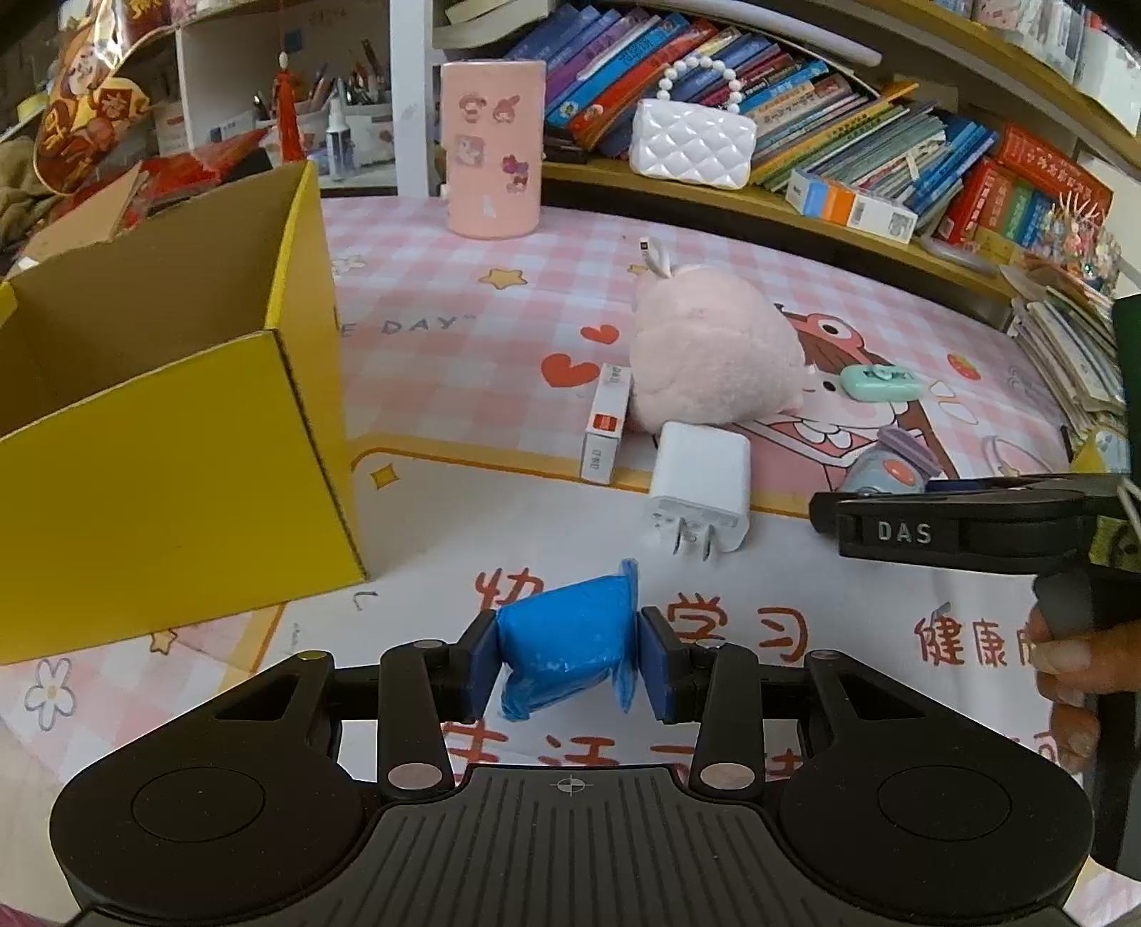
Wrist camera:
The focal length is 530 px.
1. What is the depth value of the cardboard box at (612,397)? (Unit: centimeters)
24
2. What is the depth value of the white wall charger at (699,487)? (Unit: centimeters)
21
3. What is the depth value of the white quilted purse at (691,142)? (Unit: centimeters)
43
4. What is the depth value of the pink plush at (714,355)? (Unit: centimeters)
21
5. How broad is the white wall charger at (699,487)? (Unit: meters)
0.04
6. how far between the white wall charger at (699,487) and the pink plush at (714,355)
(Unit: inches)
2
